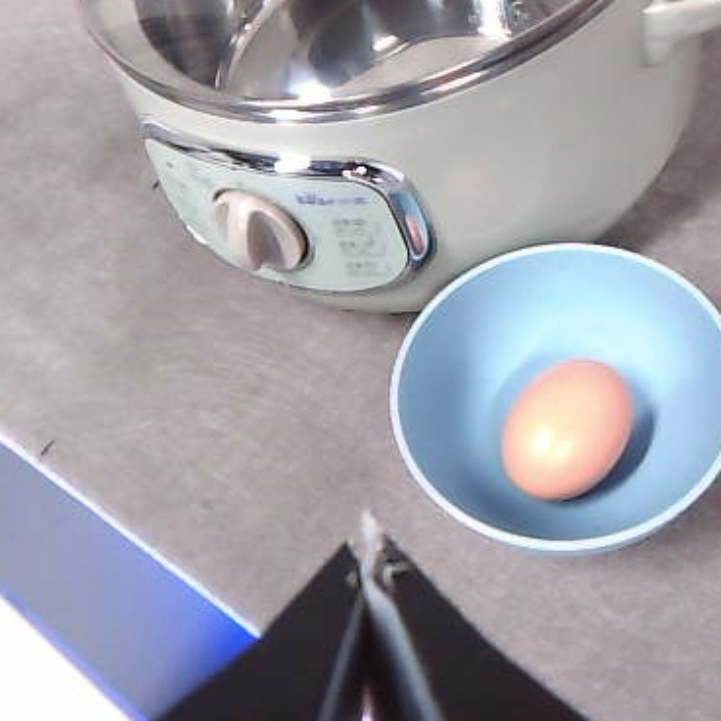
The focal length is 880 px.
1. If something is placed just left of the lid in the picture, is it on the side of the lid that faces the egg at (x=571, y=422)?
No
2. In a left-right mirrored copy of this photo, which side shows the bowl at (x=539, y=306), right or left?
Left
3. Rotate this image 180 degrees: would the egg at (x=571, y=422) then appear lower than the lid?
No
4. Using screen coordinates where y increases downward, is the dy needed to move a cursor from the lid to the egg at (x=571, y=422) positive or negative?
Positive
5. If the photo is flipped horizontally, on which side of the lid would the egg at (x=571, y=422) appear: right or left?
Left
